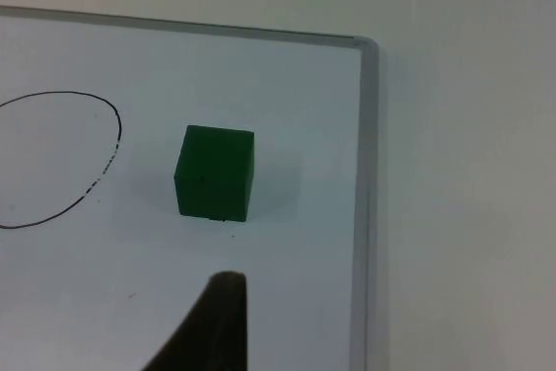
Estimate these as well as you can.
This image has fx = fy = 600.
The breadth of the green cube is about 2.1 inches.
The camera is separated from the circle by 19.0 inches.
distance from the green cube located at [214, 174] to the circle located at [39, 157] is roughly 6.4 inches
